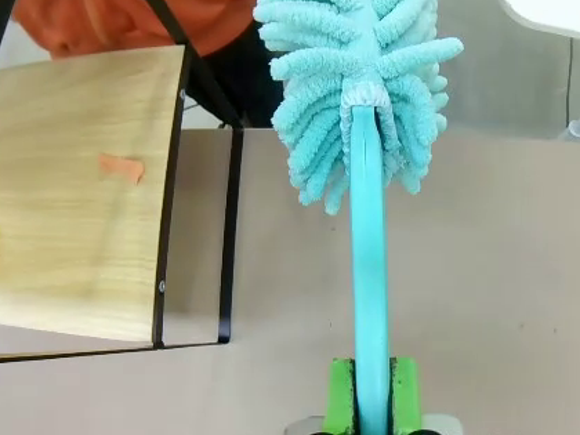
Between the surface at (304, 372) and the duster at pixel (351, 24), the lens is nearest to the duster at pixel (351, 24).
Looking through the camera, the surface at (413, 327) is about 42.1 cm away.
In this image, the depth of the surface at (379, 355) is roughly 12.9 cm.
